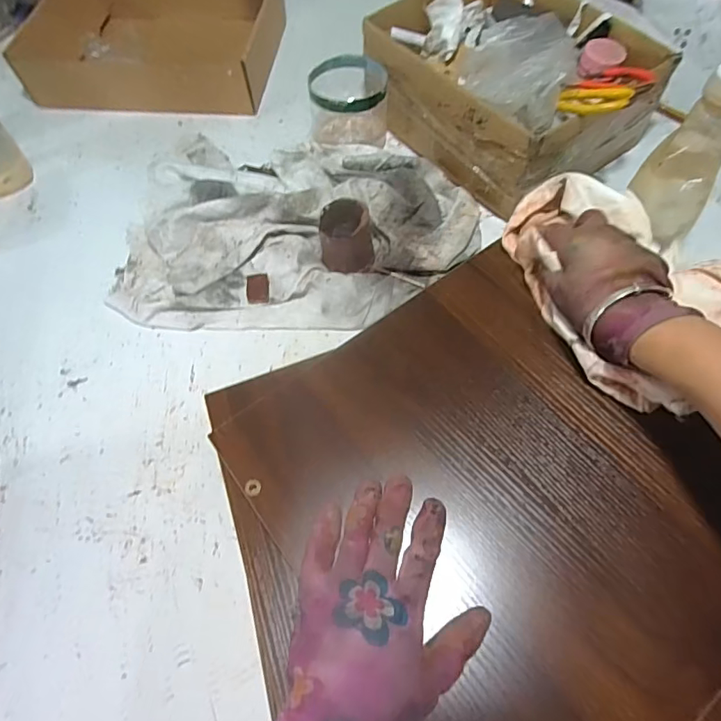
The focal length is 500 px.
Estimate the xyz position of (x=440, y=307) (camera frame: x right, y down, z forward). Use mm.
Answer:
(73, -48, 451)

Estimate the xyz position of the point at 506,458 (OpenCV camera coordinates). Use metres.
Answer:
(0.111, 0.075, 0.376)

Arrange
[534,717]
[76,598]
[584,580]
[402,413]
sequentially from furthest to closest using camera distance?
[76,598]
[402,413]
[584,580]
[534,717]

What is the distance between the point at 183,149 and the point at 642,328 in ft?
2.195

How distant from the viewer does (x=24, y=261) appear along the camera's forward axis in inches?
25.66

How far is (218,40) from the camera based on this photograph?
83.6 cm

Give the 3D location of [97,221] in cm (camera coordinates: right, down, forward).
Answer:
(-35.8, -18.9, 67.3)

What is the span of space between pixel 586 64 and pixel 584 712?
70.1 centimetres

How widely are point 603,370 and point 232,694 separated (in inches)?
15.35

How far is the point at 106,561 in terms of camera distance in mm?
456

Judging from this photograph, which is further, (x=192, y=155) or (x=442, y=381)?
(x=192, y=155)

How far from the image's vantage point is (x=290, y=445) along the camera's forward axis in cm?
39.1

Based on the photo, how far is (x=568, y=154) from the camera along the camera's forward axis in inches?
23.02

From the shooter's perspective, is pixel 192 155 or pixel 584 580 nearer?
pixel 584 580

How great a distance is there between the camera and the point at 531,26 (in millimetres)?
587

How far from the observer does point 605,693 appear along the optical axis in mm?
303

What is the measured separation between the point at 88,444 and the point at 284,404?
255mm

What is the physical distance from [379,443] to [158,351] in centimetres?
30.9

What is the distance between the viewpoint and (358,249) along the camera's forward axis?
22.16 inches

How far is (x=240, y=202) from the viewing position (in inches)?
24.26

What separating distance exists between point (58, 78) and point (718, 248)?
1.003 m

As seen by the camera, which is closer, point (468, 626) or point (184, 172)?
point (468, 626)

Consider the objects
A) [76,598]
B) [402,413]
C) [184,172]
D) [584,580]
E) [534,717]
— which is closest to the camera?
[534,717]
